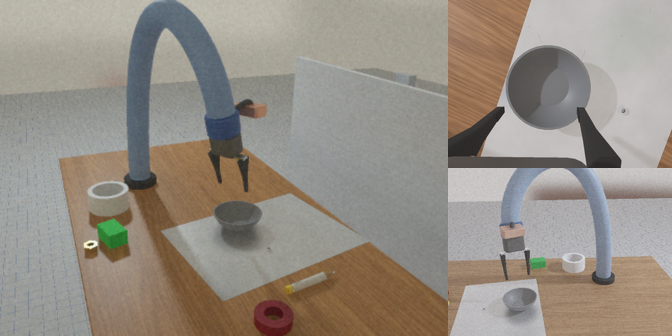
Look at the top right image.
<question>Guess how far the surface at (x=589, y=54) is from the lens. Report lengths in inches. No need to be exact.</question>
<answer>About 10 inches.</answer>
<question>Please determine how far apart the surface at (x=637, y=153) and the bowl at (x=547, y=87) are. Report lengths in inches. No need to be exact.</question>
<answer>Close to 7 inches.</answer>
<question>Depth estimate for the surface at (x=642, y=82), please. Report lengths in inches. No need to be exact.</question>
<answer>The camera is 10 inches from the surface at (x=642, y=82).</answer>
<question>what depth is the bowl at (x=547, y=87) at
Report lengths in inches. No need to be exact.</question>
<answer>The camera is 10 inches from the bowl at (x=547, y=87).</answer>
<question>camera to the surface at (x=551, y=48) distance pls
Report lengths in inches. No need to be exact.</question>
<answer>It's 9 inches away.</answer>
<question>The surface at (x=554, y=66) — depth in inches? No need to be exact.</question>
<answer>Estimated at 10 inches.</answer>
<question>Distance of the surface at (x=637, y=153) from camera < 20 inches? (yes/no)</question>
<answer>yes</answer>
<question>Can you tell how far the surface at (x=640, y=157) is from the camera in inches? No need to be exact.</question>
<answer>About 11 inches.</answer>
